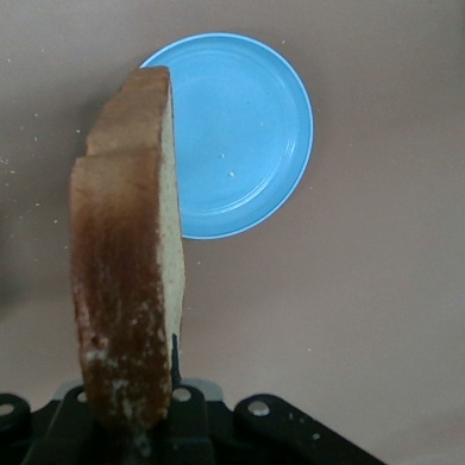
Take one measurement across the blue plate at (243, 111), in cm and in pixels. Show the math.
True size: about 19.2 cm
Edge pixels: (213, 33), (259, 222)
Size in the image = sqrt((259 - 213)^2 + (222 - 33)^2) = 195 px
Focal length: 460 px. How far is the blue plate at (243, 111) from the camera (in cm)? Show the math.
Distance = focal length * true size / size in the image = 460 * 19.2 / 195 = 45.3 cm
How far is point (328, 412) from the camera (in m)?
0.616
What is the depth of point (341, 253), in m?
0.534
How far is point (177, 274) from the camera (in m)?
0.152
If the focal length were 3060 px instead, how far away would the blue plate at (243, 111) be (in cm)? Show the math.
Distance = focal length * true size / size in the image = 3060 * 19.2 / 195 = 301.3 cm
